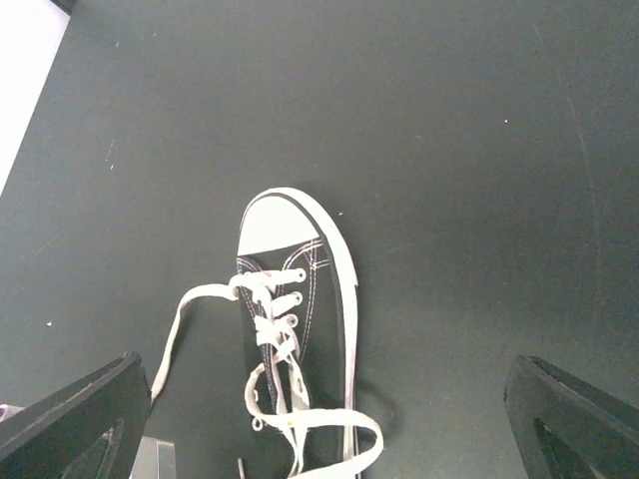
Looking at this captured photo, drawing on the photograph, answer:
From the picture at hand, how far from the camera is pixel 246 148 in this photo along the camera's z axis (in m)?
0.383

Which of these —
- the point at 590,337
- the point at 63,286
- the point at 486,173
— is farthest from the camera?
the point at 63,286

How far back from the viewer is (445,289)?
0.843ft

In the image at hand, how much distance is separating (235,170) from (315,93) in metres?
0.105

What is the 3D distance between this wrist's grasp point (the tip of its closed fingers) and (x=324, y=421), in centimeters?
15.7

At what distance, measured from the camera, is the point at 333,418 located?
0.234m

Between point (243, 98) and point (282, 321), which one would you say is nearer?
point (282, 321)

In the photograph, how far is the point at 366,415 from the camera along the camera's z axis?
0.256 metres

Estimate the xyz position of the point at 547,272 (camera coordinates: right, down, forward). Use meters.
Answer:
(0.139, 0.019, 0.232)

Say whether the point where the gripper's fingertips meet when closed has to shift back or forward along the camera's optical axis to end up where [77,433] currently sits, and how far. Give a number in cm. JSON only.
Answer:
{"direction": "back", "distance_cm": 2.6}

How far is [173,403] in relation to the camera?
1.093ft

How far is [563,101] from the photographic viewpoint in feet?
0.841

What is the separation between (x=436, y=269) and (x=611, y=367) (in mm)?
107

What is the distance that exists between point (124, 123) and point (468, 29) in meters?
0.419

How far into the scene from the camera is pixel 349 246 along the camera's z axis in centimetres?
29.9

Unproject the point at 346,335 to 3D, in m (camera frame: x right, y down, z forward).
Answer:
(0.022, 0.065, 0.268)

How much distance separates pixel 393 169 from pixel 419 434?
185 mm

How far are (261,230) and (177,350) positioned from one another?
0.478 feet

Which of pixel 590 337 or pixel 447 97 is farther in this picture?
pixel 447 97

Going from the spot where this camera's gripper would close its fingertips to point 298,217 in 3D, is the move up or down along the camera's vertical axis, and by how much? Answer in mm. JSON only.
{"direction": "up", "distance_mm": 51}

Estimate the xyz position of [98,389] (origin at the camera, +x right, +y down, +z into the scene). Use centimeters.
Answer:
(-4.2, 2.9, 7.6)

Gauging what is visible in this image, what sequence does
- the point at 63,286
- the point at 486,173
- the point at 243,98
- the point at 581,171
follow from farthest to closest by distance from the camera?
the point at 63,286 → the point at 243,98 → the point at 486,173 → the point at 581,171

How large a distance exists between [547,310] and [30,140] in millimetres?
746

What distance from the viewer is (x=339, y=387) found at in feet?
0.881

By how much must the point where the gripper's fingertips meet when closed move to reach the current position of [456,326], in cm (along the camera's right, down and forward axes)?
(8.7, 2.1, 15.2)

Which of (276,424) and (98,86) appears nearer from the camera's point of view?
(276,424)

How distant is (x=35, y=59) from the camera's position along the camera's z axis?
0.718 m
